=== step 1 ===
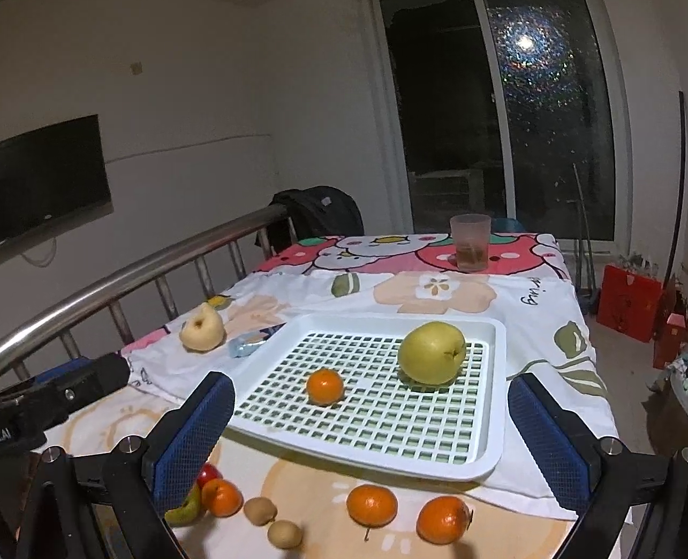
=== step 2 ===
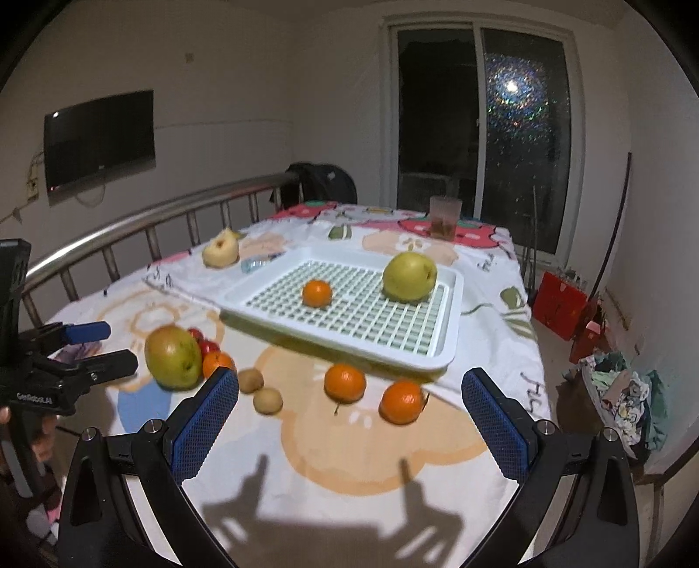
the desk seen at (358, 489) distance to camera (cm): 16.4
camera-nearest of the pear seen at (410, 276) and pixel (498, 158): pear seen at (410, 276)
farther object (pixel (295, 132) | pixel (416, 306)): pixel (295, 132)
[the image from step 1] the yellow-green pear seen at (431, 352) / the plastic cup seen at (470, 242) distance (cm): 38.4
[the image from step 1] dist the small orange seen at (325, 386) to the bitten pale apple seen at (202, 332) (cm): 27.5
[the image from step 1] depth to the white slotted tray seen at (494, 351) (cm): 35.0
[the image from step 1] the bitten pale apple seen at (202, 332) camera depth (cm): 50.8
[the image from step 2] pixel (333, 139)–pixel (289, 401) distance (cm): 235.4
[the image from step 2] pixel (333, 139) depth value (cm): 209.7
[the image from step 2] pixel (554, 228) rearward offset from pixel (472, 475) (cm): 142.4
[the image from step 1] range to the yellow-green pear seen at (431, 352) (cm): 32.3
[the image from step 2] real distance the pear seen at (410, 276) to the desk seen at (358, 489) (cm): 25.7
